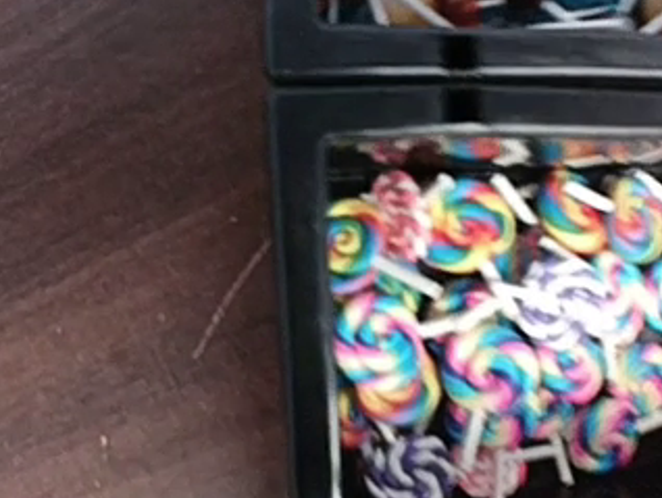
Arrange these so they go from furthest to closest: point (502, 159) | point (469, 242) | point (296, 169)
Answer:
point (469, 242), point (502, 159), point (296, 169)

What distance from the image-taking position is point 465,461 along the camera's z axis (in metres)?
0.187

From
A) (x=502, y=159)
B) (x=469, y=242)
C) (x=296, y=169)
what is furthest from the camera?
(x=469, y=242)

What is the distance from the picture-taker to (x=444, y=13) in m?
0.187

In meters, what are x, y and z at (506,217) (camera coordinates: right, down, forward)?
(0.049, -0.008, 0.189)

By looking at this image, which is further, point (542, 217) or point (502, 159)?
point (542, 217)

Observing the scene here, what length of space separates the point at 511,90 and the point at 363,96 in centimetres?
2.8

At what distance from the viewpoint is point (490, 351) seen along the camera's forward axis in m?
0.189

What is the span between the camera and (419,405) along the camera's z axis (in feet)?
0.617

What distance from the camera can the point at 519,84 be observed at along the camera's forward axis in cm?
12.6

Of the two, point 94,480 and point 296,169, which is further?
point 94,480

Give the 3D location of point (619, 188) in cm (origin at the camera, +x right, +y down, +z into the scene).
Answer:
(8.5, -1.7, 19.5)

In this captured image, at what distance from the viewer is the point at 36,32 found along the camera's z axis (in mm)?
186

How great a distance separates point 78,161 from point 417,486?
13.3 cm

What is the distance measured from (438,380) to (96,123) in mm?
122

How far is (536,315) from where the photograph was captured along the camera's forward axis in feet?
0.618

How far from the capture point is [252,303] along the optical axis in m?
0.197

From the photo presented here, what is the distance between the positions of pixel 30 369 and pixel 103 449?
0.031 m

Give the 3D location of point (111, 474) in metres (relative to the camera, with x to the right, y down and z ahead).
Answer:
(-0.065, 0.066, 0.193)

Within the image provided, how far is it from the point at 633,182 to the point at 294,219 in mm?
125

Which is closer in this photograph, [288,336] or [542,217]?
[288,336]

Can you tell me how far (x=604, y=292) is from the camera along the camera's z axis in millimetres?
188

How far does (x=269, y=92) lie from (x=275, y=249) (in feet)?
0.089
